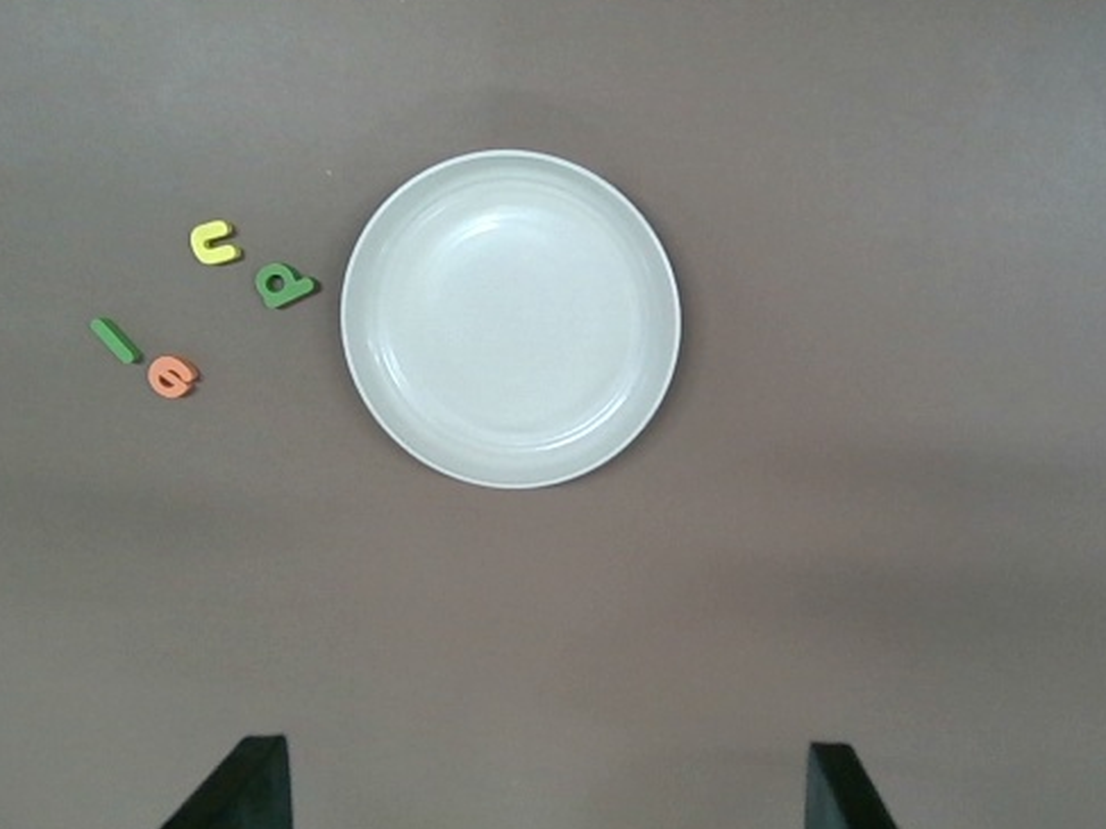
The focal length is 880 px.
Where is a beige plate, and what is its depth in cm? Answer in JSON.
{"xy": [514, 319], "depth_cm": 53.4}
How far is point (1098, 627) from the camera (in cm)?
58.5
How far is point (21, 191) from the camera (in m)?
0.520
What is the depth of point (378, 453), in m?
0.558
